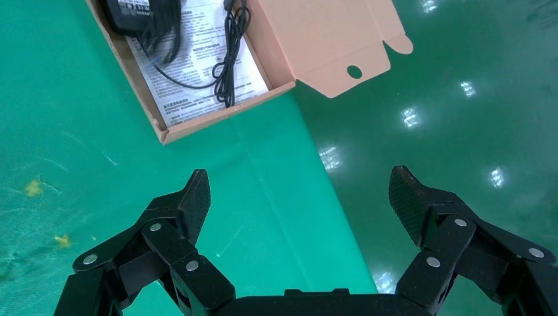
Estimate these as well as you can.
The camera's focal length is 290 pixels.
Q1. Could you figure out which of the point at (x=96, y=262) and the point at (x=482, y=182) is farther away?
A1. The point at (x=482, y=182)

Q2. The point at (x=360, y=29) — depth? Report lengths in millimetres. No need to be exact. Spell it out.
A2. Four hundred twenty-one millimetres

Q3. Range to the point at (x=355, y=218)? Report lengths in millimetres. No need to be exact. Spell it out.
A3. Four hundred fifty-five millimetres

Q4. Compute the depth of the point at (x=147, y=171) in camera coordinates. Report lengths in millimetres. No need to be exact. Spell it out.
A4. Three hundred nineteen millimetres

Q5. depth of the point at (x=71, y=201)
Report lengths in millimetres. No need to be exact. Spell it out.
A5. Two hundred eighty-three millimetres

